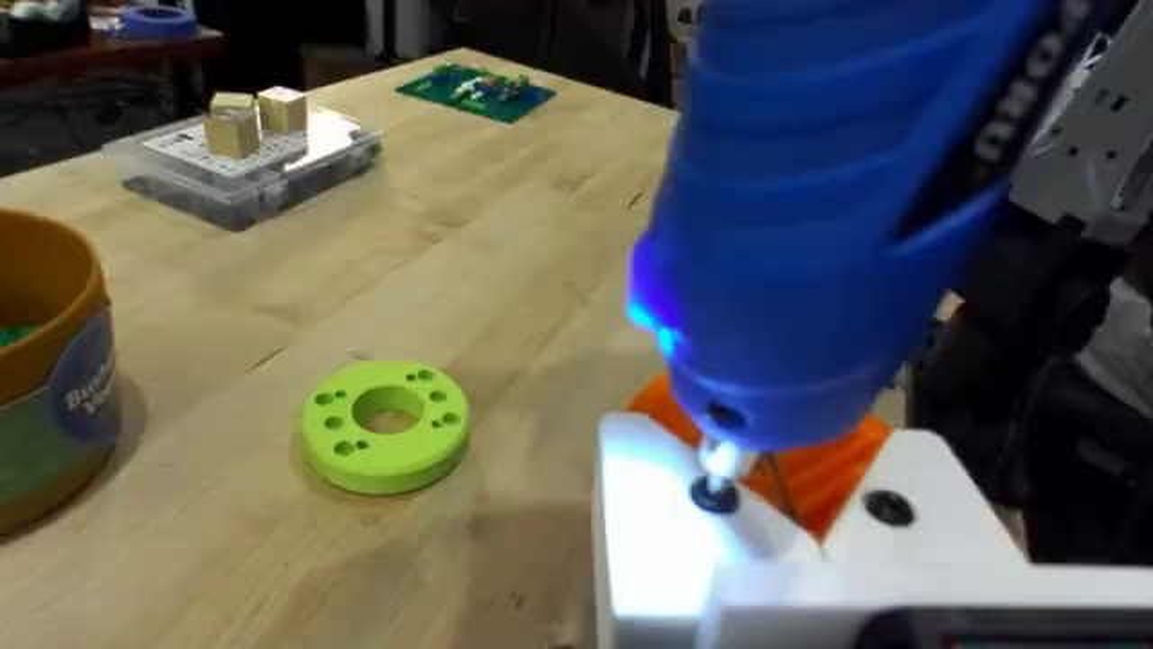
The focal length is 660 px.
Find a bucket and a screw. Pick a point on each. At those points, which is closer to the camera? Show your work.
Bucket: pixel (38, 401), depth ≈ 26.5 cm
Screw: pixel (716, 500), depth ≈ 10.3 cm
Comparison: 10.3 < 26.5
Answer: screw
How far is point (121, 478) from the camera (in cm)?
31.5
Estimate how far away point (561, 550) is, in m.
0.322
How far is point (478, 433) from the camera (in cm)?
37.5
